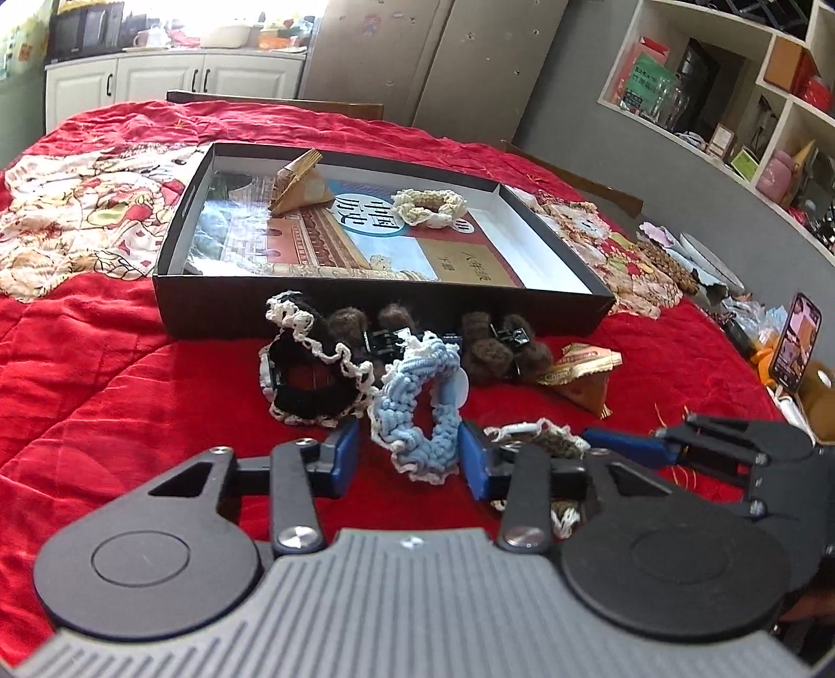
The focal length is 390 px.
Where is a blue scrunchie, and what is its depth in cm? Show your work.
Pixel: (430, 359)
Edges: (414, 337), (414, 479)
Size in pixels = 479 - 337 = 142 px
Physical size: about 6.0 cm
Depth = focal length * physical size / size in pixels = 390 * 6.0 / 142 = 16.5 cm
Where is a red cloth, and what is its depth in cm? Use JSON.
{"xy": [105, 403], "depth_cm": 13.9}
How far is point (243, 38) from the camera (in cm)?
126.7
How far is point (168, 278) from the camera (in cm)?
15.8
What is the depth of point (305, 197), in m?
0.294
